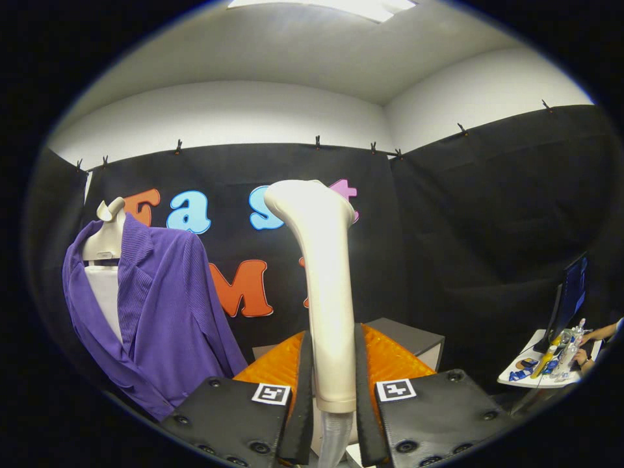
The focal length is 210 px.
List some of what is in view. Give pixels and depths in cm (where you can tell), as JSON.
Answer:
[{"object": "lit panel", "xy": [371, 9]}, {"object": "cream garment steamer", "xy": [327, 305], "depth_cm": 12.5}, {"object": "monitor", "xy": [571, 296]}, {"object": "white ceiling", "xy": [303, 52]}, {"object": "small white table", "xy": [506, 376]}]

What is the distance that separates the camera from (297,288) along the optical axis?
101.5 centimetres

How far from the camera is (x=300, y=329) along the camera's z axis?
977 mm

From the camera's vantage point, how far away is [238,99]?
1.695 metres

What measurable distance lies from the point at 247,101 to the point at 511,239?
8.267ft

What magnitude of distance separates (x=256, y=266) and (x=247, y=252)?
3.43 inches

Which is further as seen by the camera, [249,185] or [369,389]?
[249,185]

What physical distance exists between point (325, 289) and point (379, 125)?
2.800m

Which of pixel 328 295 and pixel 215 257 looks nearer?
pixel 328 295

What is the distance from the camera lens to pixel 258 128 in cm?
171.6

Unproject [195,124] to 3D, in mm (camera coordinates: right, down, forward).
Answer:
(-1110, -1167, 1507)

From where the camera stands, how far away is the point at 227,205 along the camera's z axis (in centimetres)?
99.9

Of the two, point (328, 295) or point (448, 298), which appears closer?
point (328, 295)

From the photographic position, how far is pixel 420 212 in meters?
1.223

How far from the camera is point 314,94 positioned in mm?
2025

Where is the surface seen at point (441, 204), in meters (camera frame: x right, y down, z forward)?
(0.757, -0.211, 1.079)

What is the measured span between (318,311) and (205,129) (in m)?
2.077

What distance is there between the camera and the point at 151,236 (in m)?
0.320
